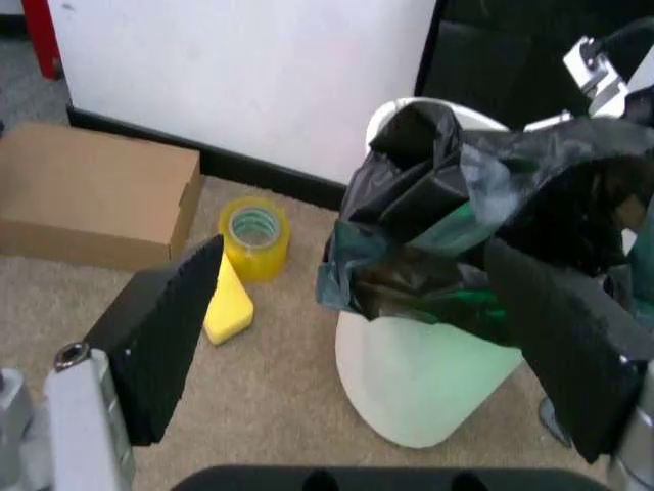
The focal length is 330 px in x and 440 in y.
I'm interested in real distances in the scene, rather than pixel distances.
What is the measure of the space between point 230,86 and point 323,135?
7.06 inches

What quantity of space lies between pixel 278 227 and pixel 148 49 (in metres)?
0.32

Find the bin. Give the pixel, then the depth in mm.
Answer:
(419, 378), 364 mm

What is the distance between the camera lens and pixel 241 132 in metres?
0.64

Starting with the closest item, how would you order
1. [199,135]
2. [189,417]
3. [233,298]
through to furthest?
[189,417]
[233,298]
[199,135]

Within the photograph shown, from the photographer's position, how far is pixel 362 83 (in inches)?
22.48

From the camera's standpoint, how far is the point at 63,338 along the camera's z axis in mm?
433

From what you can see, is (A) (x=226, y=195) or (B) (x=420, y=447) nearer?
(B) (x=420, y=447)

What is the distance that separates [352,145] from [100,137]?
17.77 inches

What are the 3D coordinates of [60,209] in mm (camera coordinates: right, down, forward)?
(-388, -42, 479)

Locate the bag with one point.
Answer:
(460, 204)

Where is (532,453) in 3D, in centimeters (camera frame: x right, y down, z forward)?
(30.3, 22.6, 48.3)

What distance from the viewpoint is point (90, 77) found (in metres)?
0.60

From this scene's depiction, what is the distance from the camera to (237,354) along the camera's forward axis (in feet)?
1.57

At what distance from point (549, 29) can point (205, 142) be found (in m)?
0.59

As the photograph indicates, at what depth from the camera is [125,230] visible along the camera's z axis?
48.5cm

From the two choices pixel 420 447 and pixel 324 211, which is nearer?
pixel 420 447

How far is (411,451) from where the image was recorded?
1.468 ft

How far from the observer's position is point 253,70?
572 mm
